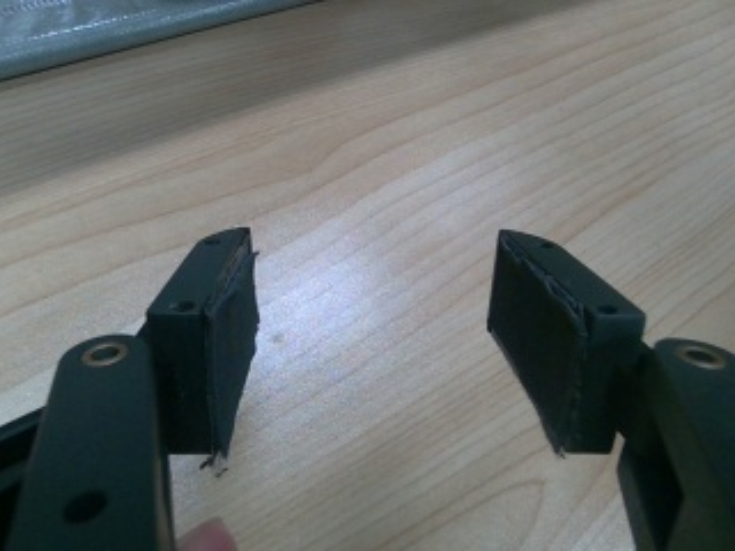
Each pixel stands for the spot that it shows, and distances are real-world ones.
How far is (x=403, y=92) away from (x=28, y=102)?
0.444 feet

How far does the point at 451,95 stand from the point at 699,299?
124mm

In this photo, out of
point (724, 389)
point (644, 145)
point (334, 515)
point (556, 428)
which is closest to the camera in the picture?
point (724, 389)

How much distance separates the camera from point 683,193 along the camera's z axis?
218 millimetres

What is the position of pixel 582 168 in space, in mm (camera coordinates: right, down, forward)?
(88, -44, 209)

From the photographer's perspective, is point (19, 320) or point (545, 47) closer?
point (19, 320)

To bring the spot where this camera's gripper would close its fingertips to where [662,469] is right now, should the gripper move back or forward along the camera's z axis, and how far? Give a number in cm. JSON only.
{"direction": "back", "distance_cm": 3.5}

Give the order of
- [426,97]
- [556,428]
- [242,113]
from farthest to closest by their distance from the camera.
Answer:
1. [426,97]
2. [242,113]
3. [556,428]

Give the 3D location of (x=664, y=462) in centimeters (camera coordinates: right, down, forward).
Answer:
(4.2, 2.6, 7.2)

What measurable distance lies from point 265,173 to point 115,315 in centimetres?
6.7

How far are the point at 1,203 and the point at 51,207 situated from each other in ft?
0.045

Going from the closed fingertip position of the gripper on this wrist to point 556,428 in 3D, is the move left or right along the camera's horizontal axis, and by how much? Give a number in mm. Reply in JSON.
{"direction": "right", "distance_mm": 34}

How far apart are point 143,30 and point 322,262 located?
11.1 cm

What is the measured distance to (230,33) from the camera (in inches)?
7.67

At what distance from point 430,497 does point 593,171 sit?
14.9cm

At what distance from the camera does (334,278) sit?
0.518 feet

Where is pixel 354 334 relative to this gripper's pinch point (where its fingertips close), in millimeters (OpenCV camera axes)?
(-3, 22, 43)

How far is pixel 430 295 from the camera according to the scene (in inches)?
6.46

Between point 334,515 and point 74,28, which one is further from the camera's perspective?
point 74,28

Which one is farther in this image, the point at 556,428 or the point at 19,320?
the point at 19,320

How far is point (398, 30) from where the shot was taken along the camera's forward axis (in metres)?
0.220

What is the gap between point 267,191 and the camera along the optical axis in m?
0.166

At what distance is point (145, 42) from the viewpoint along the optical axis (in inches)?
7.14

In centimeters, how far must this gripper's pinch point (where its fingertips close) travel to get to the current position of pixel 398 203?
7.4

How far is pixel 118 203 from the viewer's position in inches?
5.94

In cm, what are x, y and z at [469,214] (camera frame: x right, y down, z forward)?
(3.7, -2.2, 18.3)

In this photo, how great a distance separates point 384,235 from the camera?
17.0 cm
